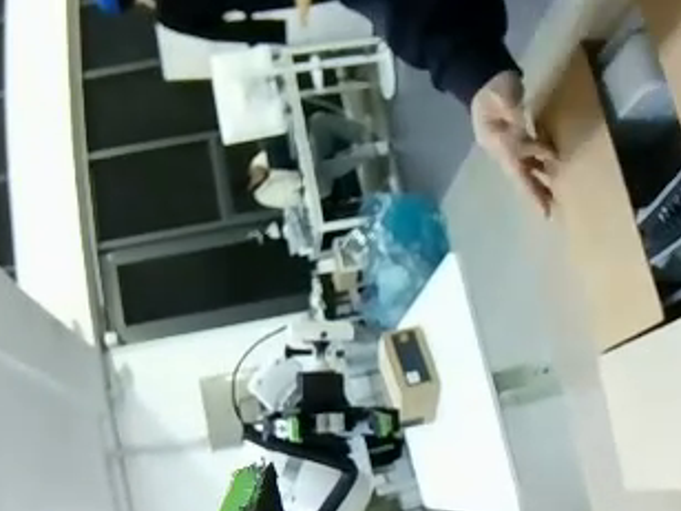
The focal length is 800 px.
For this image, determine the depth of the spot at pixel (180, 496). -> roughly 5.126 m
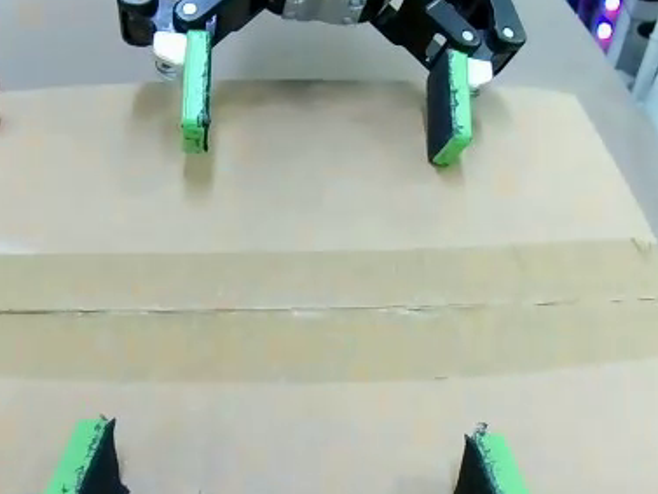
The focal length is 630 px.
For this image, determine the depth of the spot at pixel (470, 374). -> roughly 0.167 m
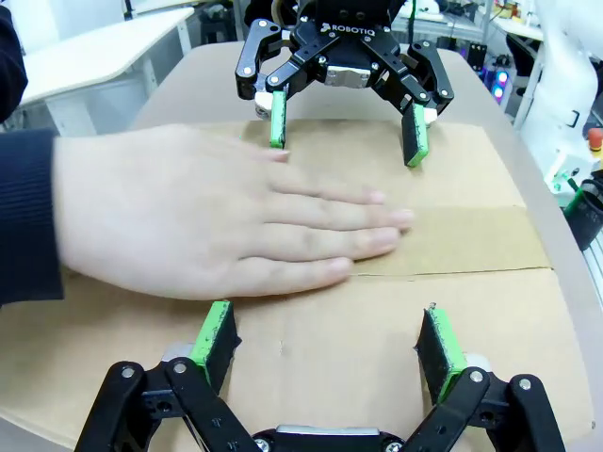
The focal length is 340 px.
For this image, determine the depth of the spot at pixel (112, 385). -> roughly 0.081 m
